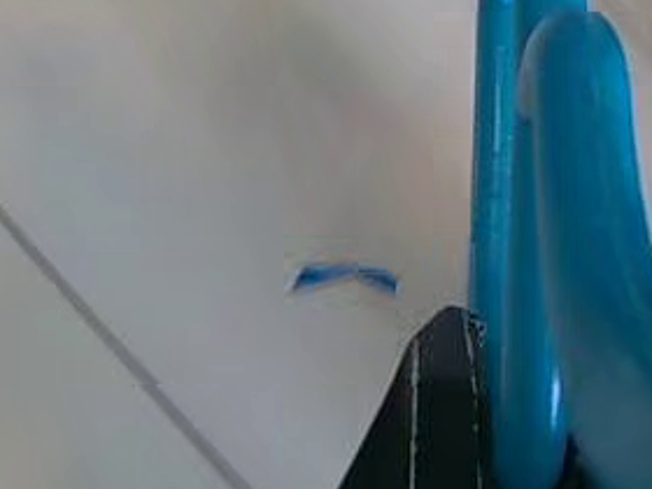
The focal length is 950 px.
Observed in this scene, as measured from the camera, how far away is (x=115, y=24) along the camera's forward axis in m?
0.840

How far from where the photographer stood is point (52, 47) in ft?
2.710

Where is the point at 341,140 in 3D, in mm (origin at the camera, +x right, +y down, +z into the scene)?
(16, -91, 846)

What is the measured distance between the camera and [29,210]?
784mm

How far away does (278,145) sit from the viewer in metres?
0.837

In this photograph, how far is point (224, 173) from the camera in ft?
2.694

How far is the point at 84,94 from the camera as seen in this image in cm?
82.0

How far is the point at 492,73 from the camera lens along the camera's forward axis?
120 mm

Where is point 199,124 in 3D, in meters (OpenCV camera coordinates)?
(-0.104, -0.102, 0.829)

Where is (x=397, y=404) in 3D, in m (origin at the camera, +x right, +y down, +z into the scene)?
(0.006, 0.013, 0.082)

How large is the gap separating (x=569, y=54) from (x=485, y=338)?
0.027 m

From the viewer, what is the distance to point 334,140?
0.845m

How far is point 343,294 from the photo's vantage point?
0.803 metres
